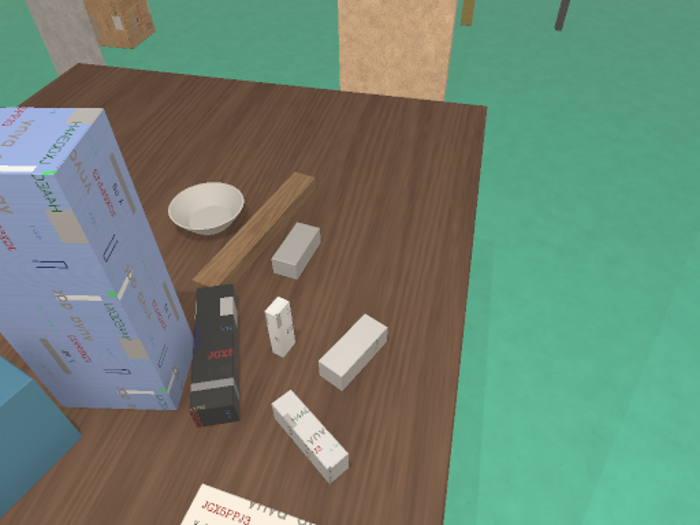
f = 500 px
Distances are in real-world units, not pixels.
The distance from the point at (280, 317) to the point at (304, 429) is 9.4 centimeters.
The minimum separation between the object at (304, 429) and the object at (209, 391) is 2.9 centimeters.
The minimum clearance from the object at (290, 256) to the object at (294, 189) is 2.4 centimeters.
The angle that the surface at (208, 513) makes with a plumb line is 90 deg.
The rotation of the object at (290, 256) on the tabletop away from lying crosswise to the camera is 69 deg.
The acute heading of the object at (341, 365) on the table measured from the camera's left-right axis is 51 deg.
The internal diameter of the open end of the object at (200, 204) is 8.1 centimeters.
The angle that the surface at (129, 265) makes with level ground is 90 deg.
